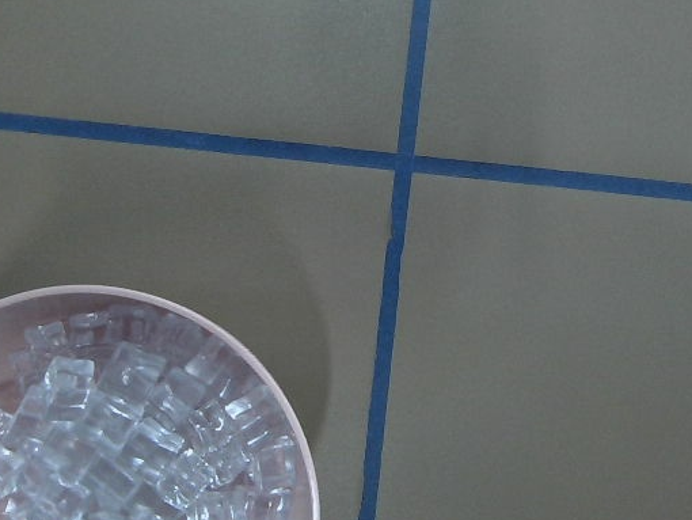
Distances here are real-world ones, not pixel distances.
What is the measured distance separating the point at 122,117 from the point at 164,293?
10.5 cm

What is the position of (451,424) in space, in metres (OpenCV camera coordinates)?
(0.062, 0.096, 0.368)

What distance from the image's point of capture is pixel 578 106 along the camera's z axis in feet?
1.192

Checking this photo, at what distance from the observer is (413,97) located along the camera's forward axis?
36.2 centimetres

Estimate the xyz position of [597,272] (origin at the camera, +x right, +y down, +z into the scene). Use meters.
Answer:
(0.147, 0.007, 0.366)

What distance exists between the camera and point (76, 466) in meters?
0.310

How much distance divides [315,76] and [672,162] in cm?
21.4

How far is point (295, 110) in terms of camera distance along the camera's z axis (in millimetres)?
362

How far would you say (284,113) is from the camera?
36.2 centimetres

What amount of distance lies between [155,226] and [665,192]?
29.8 centimetres

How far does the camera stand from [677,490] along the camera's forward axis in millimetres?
370

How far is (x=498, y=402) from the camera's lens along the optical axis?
36.8cm

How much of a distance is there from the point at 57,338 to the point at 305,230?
0.467 ft

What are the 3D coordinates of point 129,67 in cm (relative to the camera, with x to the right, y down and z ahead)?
(-12.4, -11.1, 36.1)

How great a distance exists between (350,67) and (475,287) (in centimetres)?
14.7

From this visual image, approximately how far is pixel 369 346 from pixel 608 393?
5.63 inches

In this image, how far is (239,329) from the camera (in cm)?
36.5

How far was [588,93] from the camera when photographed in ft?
1.191
